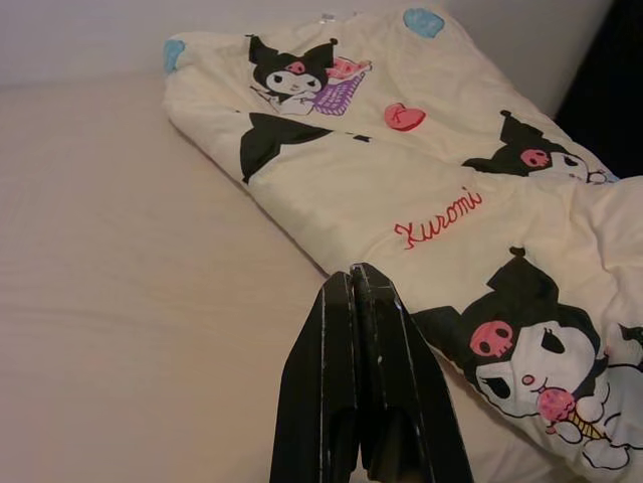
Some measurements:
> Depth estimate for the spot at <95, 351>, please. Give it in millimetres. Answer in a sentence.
From the viewpoint of this photo, the spot at <95, 351> is 472 millimetres away.
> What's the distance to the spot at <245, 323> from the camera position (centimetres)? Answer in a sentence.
The range from the camera to the spot at <245, 323> is 51.1 centimetres.
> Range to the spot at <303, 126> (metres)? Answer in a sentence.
In camera coordinates, the spot at <303, 126> has a depth of 0.613 metres.
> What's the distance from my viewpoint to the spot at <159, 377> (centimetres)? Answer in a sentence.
The spot at <159, 377> is at a depth of 45.8 centimetres.
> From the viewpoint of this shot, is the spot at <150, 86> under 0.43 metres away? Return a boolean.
false
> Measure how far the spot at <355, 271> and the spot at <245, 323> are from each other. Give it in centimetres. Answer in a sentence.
Between the spot at <355, 271> and the spot at <245, 323>, the distance is 43.5 centimetres.
